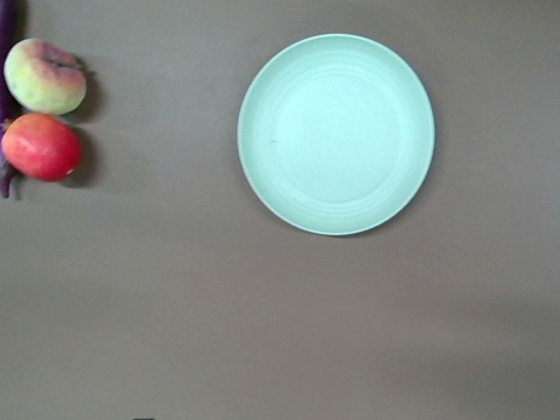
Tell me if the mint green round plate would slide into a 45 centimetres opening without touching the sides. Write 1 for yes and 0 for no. 1
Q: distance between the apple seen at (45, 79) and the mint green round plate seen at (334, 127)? Approximately 32.8 centimetres.
